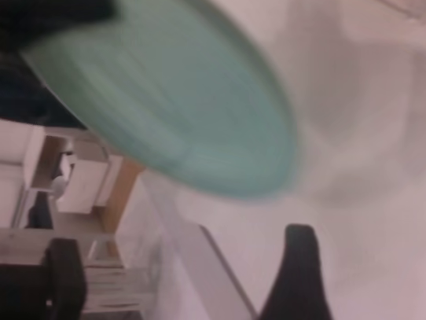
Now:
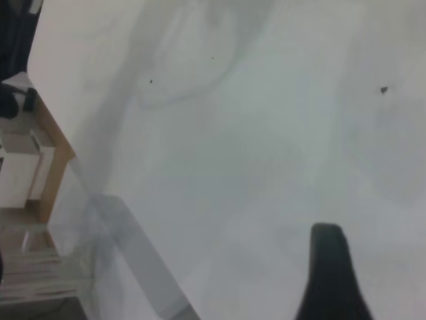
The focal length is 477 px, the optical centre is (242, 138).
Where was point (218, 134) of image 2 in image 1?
[320, 173]
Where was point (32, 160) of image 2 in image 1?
[101, 167]
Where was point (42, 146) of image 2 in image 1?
[110, 155]
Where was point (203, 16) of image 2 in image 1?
[307, 45]
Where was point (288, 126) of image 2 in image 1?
[410, 174]
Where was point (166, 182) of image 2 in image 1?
[257, 218]
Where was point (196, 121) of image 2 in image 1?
[295, 156]
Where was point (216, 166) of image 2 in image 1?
[317, 207]
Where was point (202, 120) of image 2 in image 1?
[302, 156]
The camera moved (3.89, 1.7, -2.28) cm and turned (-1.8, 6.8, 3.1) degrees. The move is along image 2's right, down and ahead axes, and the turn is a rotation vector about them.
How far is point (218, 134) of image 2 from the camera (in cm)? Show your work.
Same point in image 1: (320, 173)
Lens distortion: small
Corrected for the turn = (320, 173) rotated by (1.8, -6.8, -3.1) degrees = (264, 155)
Disparity in x = 264 - 218 = 46 px
Pixels from centre = 264 - 242 = 22 px
Depth = (focal length * move right - pixels from centre * move ahead) / disparity = (477 * 3.89 - 22 * (-2.28)) / 46 = (1855.53 - (-50.16)) / 46 = 1905.69 / 46 = 41.4 cm
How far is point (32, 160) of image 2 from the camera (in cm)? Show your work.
Same point in image 1: (101, 167)
Lens distortion: small
Corrected for the turn = (101, 167) rotated by (1.8, -6.8, -3.1) degrees = (39, 162)
Disparity in x = 39 - 32 = 7 px, too small to triangulate
Depth: about 285.2 cm
